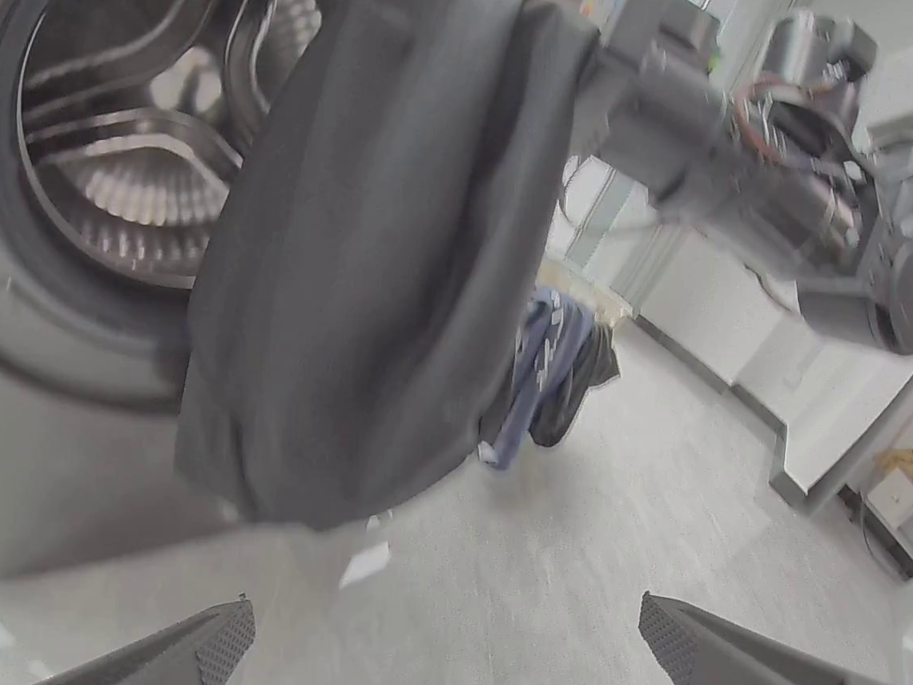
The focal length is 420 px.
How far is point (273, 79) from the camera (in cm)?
41.7
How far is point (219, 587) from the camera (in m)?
0.441
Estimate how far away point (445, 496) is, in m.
0.722
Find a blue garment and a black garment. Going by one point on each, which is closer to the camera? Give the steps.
Blue garment: pixel (553, 330), depth ≈ 62.1 cm
Black garment: pixel (596, 364), depth ≈ 79.2 cm
Depths: 62.1 < 79.2
Closer to the camera: blue garment
